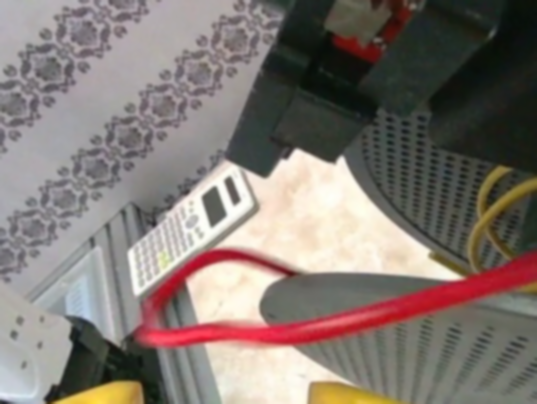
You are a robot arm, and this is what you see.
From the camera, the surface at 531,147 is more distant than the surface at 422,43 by 45 millimeters.
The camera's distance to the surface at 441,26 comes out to 70 millimeters.
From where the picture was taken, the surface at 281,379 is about 509 millimeters away.
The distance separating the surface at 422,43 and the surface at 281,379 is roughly 465 millimeters.
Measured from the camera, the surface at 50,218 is 791 millimeters away.
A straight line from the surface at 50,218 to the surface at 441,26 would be 783 millimeters long.
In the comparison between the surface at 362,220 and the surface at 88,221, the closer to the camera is the surface at 362,220.
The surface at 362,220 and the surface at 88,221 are 414 millimeters apart.
